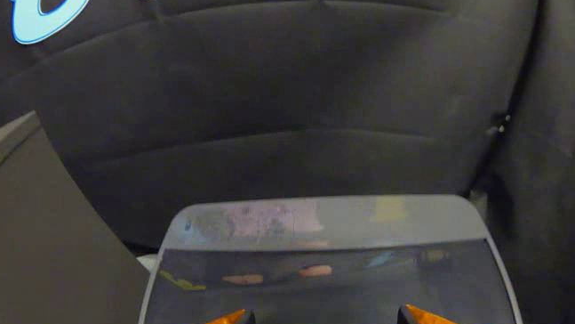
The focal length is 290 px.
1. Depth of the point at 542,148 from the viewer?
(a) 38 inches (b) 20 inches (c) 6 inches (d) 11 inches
(b) 20 inches
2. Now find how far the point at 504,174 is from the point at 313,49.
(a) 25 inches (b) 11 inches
(a) 25 inches
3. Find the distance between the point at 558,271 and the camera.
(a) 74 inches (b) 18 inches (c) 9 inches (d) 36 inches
(b) 18 inches
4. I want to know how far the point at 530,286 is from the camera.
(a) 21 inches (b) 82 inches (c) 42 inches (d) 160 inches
(a) 21 inches
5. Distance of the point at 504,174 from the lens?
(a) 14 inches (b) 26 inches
(b) 26 inches
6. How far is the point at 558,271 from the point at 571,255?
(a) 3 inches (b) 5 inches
(a) 3 inches
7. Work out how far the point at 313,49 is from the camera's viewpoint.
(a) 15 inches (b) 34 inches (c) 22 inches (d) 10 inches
(c) 22 inches
